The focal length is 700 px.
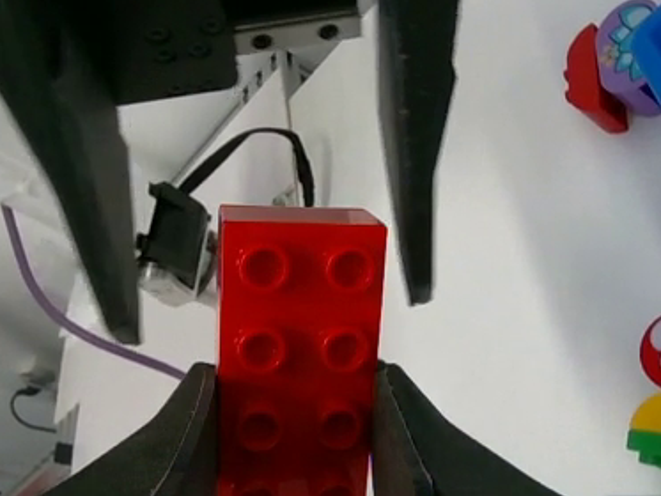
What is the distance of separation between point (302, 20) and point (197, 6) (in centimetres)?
3.1

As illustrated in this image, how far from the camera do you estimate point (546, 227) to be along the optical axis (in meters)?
0.44

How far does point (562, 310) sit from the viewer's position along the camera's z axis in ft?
1.34

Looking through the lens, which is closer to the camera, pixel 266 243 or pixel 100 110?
pixel 266 243

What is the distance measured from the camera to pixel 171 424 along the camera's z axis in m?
0.11

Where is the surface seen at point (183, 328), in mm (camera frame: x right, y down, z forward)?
(-166, 91, 778)

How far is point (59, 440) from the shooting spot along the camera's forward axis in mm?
988

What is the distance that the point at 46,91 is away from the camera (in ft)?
0.51

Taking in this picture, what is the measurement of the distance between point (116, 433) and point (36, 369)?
0.67 m

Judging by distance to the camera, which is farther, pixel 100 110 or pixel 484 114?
pixel 484 114

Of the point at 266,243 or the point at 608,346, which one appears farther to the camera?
the point at 608,346

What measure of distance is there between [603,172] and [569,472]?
176mm

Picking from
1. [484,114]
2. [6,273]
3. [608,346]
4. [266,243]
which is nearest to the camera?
[266,243]

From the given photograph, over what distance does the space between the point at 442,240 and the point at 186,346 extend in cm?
35.8

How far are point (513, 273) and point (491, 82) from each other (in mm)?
164

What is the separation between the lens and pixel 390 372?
0.13 metres

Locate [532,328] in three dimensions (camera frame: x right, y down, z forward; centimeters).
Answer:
(12.1, 4.9, 42.0)

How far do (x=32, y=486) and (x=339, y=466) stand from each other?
3.164 ft

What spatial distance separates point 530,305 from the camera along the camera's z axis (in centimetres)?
42.7

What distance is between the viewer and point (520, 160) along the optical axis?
479 millimetres

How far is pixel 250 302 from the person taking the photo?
0.430 feet

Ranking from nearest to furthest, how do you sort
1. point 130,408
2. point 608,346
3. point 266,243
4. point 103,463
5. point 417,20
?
point 103,463, point 266,243, point 417,20, point 608,346, point 130,408

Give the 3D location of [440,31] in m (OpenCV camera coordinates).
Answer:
(0.024, -0.048, 0.156)
